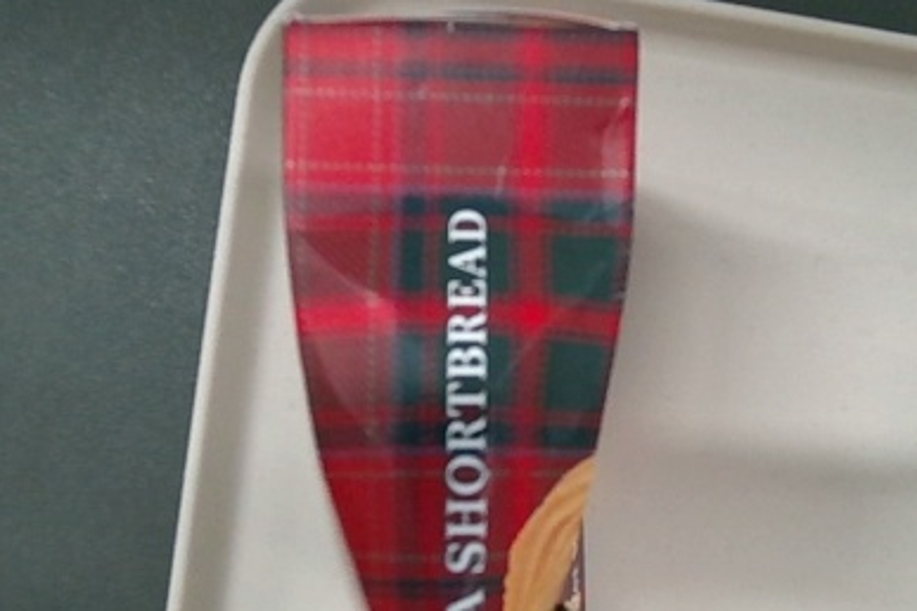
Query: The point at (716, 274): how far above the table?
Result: 0.0 cm
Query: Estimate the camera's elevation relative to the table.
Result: 20.4 cm
